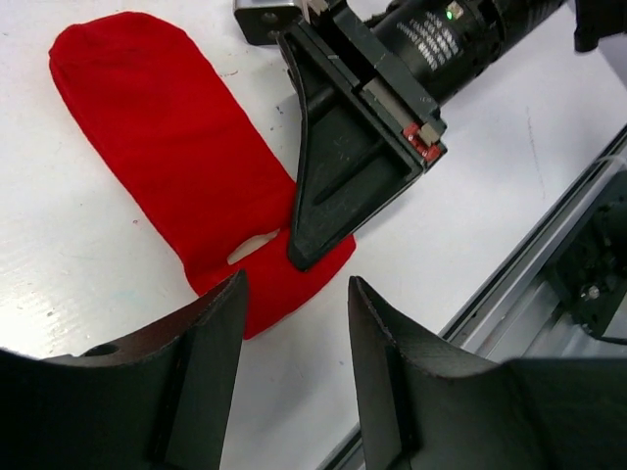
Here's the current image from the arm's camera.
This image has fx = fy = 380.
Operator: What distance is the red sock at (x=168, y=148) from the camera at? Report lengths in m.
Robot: 0.207m
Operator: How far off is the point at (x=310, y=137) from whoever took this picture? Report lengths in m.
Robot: 0.200m
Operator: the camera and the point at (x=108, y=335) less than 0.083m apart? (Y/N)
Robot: N
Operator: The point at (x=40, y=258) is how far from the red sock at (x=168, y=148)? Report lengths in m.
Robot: 0.081m
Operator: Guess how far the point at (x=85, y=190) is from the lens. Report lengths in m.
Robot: 0.190m
